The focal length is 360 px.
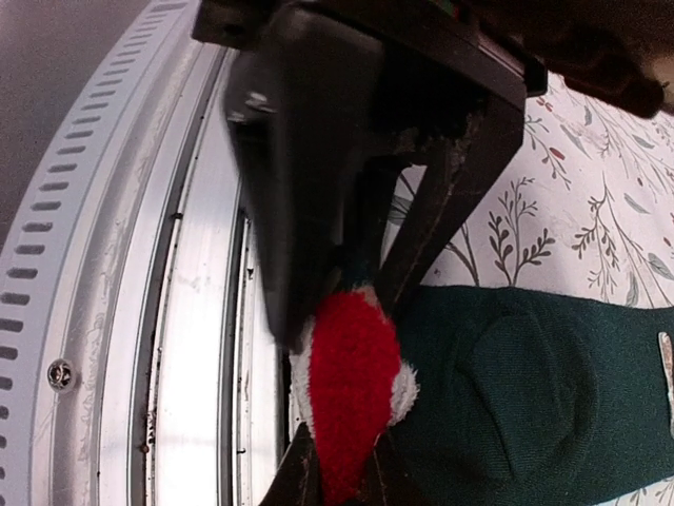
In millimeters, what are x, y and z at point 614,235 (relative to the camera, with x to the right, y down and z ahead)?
(153, -8, 159)

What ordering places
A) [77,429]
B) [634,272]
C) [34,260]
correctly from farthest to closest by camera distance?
1. [634,272]
2. [34,260]
3. [77,429]

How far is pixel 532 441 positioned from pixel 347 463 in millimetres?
67

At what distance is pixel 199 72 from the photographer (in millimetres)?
175

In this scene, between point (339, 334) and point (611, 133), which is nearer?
point (339, 334)

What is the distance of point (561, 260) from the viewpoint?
5.69 inches

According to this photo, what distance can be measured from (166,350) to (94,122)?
128 millimetres

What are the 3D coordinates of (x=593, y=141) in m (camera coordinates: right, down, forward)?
(0.179, -0.076, 0.201)

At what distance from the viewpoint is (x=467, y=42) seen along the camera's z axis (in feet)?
0.233

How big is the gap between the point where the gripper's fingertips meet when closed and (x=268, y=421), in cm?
2.4

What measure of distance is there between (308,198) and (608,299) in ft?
0.507

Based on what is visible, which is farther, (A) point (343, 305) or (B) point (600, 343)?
(B) point (600, 343)

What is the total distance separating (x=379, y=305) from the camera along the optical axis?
0.309 ft

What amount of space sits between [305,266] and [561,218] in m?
0.144

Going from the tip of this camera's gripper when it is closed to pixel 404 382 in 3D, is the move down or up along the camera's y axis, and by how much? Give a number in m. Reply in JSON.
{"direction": "up", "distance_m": 0.018}

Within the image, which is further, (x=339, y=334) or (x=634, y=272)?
(x=634, y=272)

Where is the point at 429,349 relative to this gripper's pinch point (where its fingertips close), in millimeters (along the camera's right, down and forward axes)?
(28, -20, 19)

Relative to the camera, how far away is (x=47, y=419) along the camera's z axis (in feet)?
0.275

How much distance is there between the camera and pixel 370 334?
86 millimetres

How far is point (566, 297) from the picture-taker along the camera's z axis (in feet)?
0.412

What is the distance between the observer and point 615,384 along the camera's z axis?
0.105 m

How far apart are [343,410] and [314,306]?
1.06 inches

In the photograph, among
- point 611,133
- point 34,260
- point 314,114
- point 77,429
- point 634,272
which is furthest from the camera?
point 611,133

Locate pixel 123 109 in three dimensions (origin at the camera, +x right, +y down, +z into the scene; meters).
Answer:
(-0.113, -0.074, 0.155)

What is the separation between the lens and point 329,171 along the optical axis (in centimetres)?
6.9

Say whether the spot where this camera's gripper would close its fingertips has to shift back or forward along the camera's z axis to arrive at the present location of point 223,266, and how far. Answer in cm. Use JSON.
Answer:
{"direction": "forward", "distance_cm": 3.0}

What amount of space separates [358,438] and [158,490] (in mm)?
69
